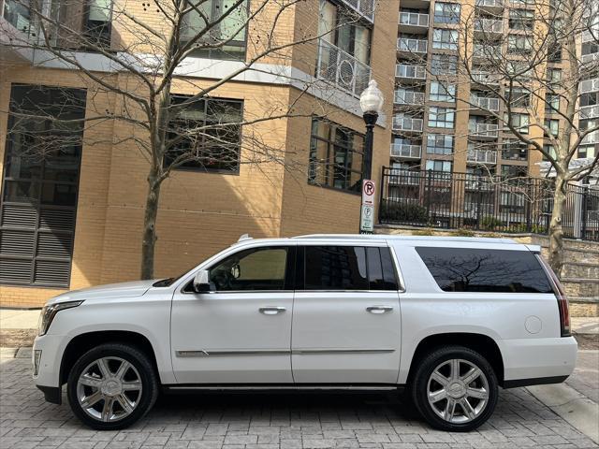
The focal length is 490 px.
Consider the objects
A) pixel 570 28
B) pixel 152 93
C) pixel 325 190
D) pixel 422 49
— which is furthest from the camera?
pixel 422 49

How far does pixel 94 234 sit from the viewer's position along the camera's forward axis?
10.6m

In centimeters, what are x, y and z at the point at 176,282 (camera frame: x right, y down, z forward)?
(-116, 54, 466)

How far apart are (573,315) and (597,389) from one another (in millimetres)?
5988

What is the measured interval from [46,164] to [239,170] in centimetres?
414

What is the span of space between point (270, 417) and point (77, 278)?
723 cm

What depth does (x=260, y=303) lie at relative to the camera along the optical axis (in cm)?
452

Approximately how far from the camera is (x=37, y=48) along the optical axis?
7.05 meters

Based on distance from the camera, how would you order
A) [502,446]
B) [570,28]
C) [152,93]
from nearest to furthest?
[502,446] < [152,93] < [570,28]

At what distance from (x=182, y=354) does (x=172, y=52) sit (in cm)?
496

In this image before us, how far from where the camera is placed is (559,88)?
1071 cm

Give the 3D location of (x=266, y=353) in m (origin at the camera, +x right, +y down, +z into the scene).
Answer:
(-0.30, 1.17, 4.47)

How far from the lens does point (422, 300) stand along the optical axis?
4.61 meters

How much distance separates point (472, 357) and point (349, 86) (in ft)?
31.6

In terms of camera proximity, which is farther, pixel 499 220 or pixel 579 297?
pixel 499 220

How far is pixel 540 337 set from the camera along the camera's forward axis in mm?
4641

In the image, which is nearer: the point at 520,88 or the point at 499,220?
the point at 520,88

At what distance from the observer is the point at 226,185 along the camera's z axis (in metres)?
10.7

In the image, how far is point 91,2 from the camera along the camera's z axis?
9.14 m

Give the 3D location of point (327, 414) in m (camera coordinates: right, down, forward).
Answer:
(0.28, 1.91, 4.94)

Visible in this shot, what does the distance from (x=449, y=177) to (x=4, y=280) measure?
12.0m

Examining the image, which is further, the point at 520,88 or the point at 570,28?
the point at 520,88

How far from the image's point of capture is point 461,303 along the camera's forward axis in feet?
15.2
